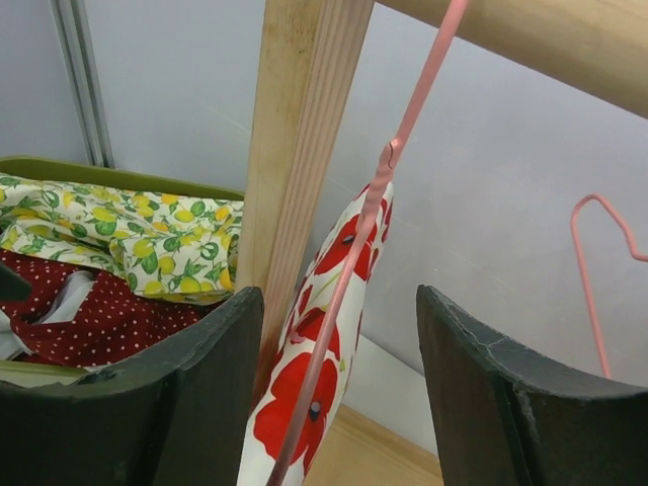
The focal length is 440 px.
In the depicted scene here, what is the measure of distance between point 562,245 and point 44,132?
0.761m

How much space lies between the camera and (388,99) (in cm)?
45.3

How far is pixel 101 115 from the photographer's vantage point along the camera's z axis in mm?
751

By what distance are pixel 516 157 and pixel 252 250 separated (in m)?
0.321

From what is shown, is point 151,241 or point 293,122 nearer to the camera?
point 293,122

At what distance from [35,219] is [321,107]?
0.448 m

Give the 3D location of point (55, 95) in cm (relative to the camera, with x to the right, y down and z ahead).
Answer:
(-41.5, -22.8, 69.2)

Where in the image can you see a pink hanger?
(389,157)

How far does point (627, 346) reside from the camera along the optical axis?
456mm

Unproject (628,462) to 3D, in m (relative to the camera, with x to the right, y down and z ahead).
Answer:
(0.032, 0.023, 0.044)

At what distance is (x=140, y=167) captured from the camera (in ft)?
2.574

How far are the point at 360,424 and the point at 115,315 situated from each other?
32.4 centimetres

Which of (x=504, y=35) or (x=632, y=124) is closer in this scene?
(x=504, y=35)

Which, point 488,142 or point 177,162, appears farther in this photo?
point 177,162

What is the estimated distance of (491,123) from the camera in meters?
0.407

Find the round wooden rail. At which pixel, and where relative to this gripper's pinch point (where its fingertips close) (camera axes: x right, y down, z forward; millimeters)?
(624, 61), offset (64, -59, -53)

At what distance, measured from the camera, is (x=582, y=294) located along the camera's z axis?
1.484ft

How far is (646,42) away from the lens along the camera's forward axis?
0.094 metres

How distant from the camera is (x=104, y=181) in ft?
1.916
